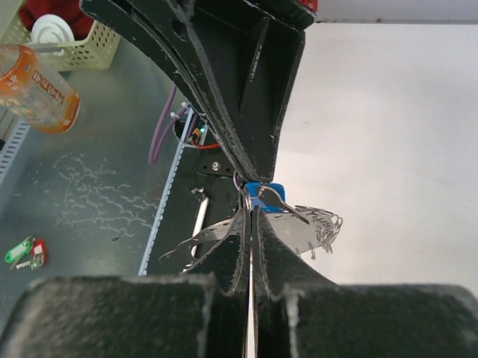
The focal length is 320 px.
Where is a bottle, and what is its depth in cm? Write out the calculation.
Location: (28, 78)
Opposite edges: (0, 104), (34, 50)
Apparent span = sqrt((34 - 0)^2 + (104 - 50)^2) = 64 px
Physical span ≈ 10.7 cm
Depth = focal length * physical span / apparent span = 320 * 10.7 / 64 = 53.5 cm
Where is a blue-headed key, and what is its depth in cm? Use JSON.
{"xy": [262, 192], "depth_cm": 16.1}
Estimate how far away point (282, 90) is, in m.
0.165
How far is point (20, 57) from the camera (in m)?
0.507
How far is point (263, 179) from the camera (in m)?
0.157
